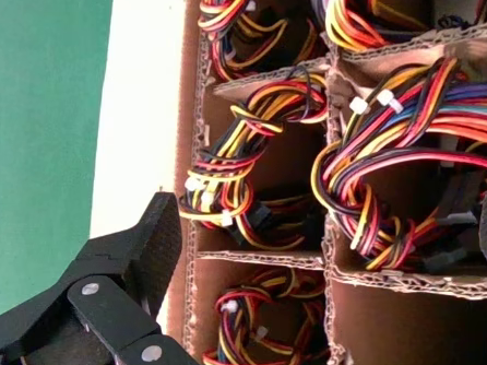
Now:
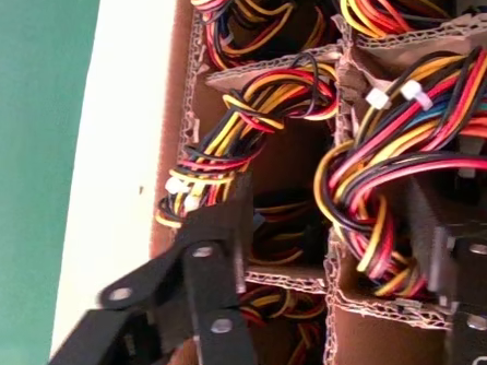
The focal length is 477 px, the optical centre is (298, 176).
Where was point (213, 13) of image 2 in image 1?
[218, 33]
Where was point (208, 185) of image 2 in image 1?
[220, 182]
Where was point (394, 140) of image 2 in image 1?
[374, 138]
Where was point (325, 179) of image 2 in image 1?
[320, 173]
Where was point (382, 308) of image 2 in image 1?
[371, 278]
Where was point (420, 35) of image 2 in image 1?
[395, 49]
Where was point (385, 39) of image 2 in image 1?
[366, 53]
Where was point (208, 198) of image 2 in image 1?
[221, 193]
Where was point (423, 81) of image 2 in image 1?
[394, 89]
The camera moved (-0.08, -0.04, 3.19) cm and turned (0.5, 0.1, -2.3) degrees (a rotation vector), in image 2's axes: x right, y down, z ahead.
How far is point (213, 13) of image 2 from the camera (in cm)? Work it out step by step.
Match in image 1: (218, 33)
Lens distortion: small
Corrected for the turn = (218, 33) rotated by (-0.5, -0.1, 2.3) degrees = (223, 34)
Shift in y = 34 − 13 = 21 px
Pixels from centre = 34 − 176 = -142 px
Depth = (focal length × move down − pixels from centre × move ahead) ÷ shift = (477 × (-0.04) − (-142) × 3.19) ÷ 21 = (-19.08 − (-452.98)) ÷ 21 = 433.9 ÷ 21 = 20.7 cm
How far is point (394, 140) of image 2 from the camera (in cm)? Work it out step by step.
Match in image 1: (374, 138)
Lens distortion: small
Corrected for the turn = (374, 138) rotated by (-0.5, -0.1, 2.3) degrees = (374, 145)
Shift in x = 374 − 394 = -20 px
Pixels from centre = 374 − 298 = 76 px
Depth = (focal length × move right − pixels from centre × move ahead) ÷ shift = (477 × (-0.08) − 76 × 3.19) ÷ (-20) = (-38.16 − 242.44) ÷ (-20) = -280.6 ÷ (-20) = 14.0 cm
